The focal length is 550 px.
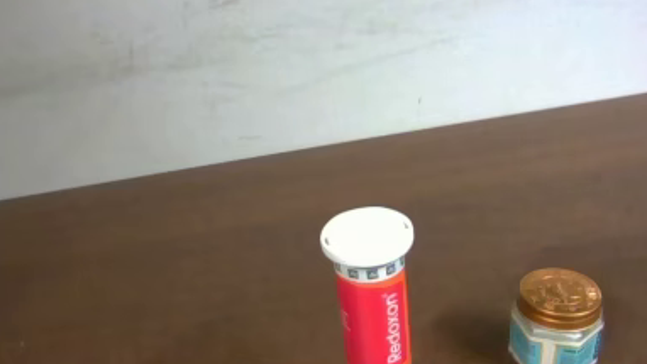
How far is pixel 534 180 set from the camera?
501 mm

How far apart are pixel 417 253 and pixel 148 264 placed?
0.225 meters

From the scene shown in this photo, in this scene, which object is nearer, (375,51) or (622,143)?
(622,143)

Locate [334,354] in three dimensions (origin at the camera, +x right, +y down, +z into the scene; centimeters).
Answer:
(0.7, 10.8, 33.7)

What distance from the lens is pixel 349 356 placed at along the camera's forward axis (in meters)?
0.222

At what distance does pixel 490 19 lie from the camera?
59.8 centimetres

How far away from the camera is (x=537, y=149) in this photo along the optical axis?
21.87 inches

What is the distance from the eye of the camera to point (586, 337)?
11.05 inches

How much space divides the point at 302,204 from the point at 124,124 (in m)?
0.240

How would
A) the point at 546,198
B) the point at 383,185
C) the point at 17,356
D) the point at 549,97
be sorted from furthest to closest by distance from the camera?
1. the point at 549,97
2. the point at 383,185
3. the point at 546,198
4. the point at 17,356

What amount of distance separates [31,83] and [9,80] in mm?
24

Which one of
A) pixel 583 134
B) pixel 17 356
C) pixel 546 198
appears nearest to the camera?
pixel 17 356

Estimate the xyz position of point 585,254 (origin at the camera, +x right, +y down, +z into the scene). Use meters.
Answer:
(0.182, 0.052, 0.397)

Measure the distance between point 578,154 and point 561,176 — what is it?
4.8 centimetres

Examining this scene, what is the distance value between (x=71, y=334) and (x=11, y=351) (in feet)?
0.149

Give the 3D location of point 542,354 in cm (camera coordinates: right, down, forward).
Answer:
(11.4, 9.1, 29.0)

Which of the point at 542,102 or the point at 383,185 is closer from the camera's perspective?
the point at 383,185

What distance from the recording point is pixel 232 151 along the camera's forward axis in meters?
0.636

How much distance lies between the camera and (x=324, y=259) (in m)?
0.433

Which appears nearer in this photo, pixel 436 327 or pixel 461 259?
pixel 436 327

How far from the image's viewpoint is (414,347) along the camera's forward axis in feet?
1.097

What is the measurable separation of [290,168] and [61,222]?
0.818 feet

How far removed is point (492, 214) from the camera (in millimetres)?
461
